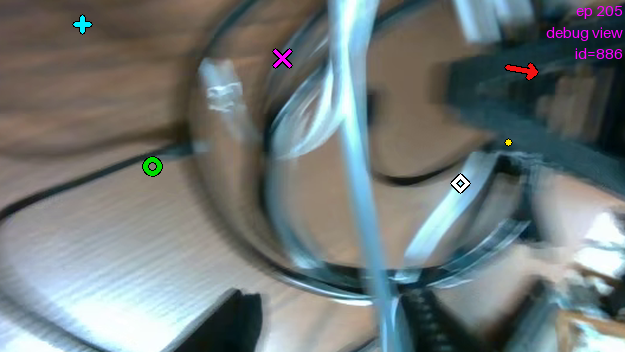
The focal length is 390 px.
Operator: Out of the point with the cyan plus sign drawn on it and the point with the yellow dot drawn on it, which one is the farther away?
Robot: point with the cyan plus sign drawn on it
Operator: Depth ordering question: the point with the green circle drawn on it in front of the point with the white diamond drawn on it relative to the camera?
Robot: Yes
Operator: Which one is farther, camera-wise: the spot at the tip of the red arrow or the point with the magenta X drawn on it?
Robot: point with the magenta X drawn on it
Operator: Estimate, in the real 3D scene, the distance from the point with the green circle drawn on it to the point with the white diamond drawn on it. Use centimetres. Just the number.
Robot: 31.4
